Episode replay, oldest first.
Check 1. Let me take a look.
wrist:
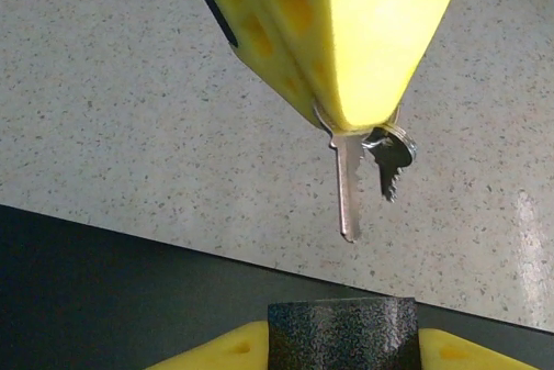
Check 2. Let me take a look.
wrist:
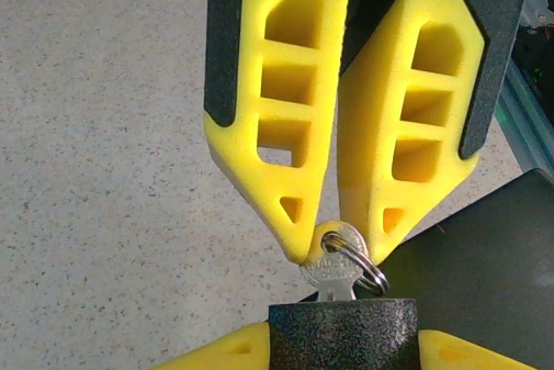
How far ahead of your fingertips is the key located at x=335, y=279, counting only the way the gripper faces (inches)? 0.4
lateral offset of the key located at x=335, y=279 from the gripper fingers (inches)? left: 0.1
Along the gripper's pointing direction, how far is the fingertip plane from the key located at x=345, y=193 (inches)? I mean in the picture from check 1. 0.5
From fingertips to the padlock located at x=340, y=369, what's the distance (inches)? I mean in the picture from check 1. 0.4
